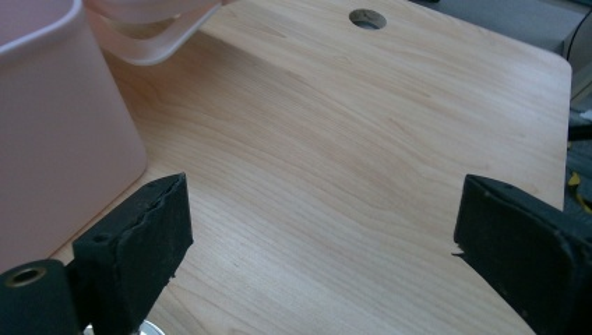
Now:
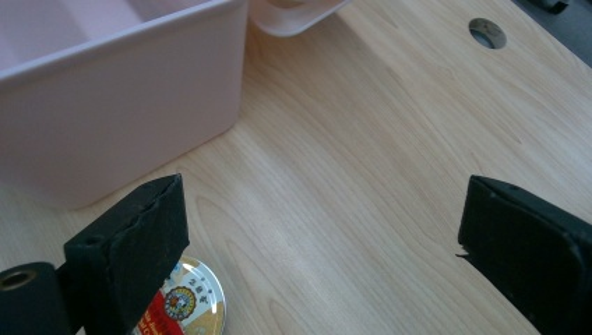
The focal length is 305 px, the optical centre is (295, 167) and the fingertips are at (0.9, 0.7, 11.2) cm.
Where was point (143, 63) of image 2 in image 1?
out of view
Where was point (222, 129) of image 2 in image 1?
[135, 176]
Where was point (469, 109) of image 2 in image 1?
[374, 83]
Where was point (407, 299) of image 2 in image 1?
[375, 275]
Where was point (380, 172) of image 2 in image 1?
[309, 164]
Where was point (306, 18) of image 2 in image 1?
[174, 40]
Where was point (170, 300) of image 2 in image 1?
out of view
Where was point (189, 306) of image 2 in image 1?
out of view
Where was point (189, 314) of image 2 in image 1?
out of view
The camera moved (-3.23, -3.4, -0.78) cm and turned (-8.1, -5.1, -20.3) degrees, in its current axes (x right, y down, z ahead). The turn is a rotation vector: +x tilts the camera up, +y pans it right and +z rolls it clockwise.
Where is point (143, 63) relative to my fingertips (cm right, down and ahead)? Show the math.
In image 1: out of view, so can't triangulate
Depth ≈ 13.2 cm
Right of the camera = (x − centre x) × depth ÷ focal length = (143 − 295) × 13.2 ÷ 305 = -6.6 cm
Down from the camera = (y − centre y) × depth ÷ focal length = (63 − 167) × 13.2 ÷ 305 = -4.5 cm
Offset = (right, down, depth) − fingertips = (-6.6, -4.5, 13.2) − (0.9, 0.7, 11.2) = (-7.5, -5.2, 2.0) cm
Between the fingers? no
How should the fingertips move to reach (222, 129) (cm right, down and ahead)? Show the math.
In image 1: (135, 176)
Lens distortion: small
Corrected for the turn = (135, 176) rotated by (8.1, 5.1, 20.3) degrees = (179, 84)
Shift in y = 84 − 129 = -45 px
Pixels from centre = 84 − 167 = -83 px
Depth = (focal length × move down − pixels from centre × move ahead) ÷ shift = (305 × (-3.4) − (-83) × (-0.78)) ÷ (-45) = (-1037 − 64.74) ÷ (-45) = -1101.74 ÷ (-45) = 24.5 cm
Right of the camera = (x − centre x) × depth ÷ focal length = (222 − 295) × 24.5 ÷ 305 = -5.9 cm
Down from the camera = (y − centre y) × depth ÷ focal length = (129 − 167) × 24.5 ÷ 305 = -3.1 cm
Offset = (right, down, depth) − fingertips = (-5.9, -3.1, 24.5) − (0.9, 0.7, 11.2) = (-6.8, -3.8, 13.3) cm
Between the fingers? no
